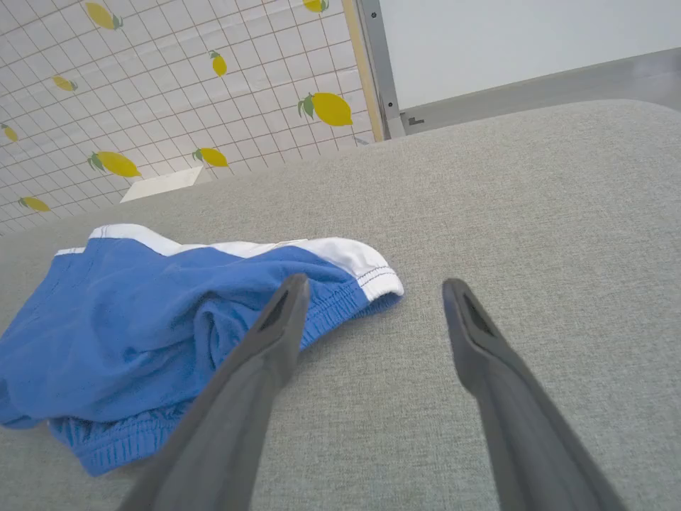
Length of the straight line joining point <658, 274> and the garment at <121, 326>? I need it in centimetres. Roughly is fine. Answer: 29 centimetres
Distance of the garment at <121, 326> from the lens? I need it in centimetres. Roughly is fine. Answer: 19 centimetres
which one is more distant point <600, 406> or point <372, 272> Answer: point <372, 272>
camera to point <399, 311> distance pls
I need it in centimetres. Roughly is fine. Answer: 20 centimetres
Which is nearer in depth, point <210, 162> or point <196, 204>? Answer: point <196, 204>
Estimate the distance between the camera and point <277, 364>. I need it in centimetres. Roughly is fine. Answer: 8 centimetres
